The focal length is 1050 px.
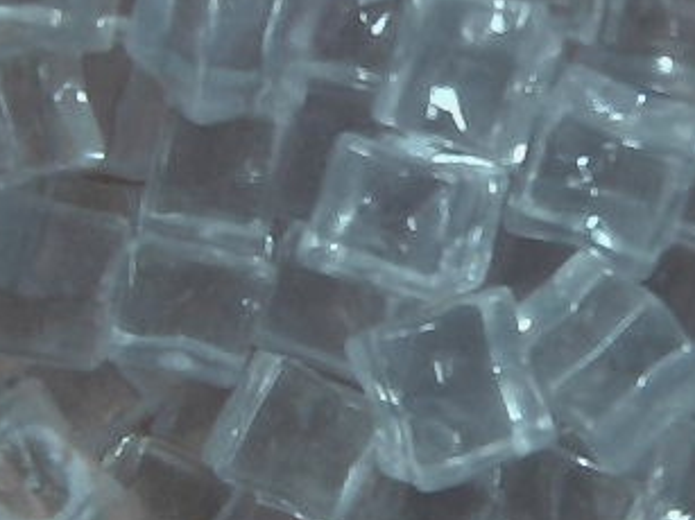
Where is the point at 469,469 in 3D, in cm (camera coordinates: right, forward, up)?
(1.8, 15.9, -3.1)

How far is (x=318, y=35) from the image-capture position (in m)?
0.154

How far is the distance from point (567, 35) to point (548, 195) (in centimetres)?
2.4

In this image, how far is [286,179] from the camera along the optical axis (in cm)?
15.9

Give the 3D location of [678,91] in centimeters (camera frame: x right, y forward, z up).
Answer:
(4.9, 15.3, 2.5)

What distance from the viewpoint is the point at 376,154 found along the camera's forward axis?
0.497ft

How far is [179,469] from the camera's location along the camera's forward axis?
17.0 centimetres

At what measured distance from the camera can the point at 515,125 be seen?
0.495ft

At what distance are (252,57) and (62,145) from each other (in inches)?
1.23

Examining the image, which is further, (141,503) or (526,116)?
(141,503)

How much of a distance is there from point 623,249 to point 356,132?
43 millimetres

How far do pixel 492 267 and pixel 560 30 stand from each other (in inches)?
1.43

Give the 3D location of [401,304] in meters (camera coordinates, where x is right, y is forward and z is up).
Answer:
(0.008, 0.156, -0.007)

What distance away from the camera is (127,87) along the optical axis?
15.8 cm

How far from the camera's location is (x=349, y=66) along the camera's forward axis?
0.155 metres

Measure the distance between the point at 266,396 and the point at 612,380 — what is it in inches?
2.06

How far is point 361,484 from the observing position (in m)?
0.166

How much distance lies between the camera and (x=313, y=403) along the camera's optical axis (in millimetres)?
163

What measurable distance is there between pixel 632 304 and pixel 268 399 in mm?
57

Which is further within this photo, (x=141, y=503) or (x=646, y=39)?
(x=141, y=503)
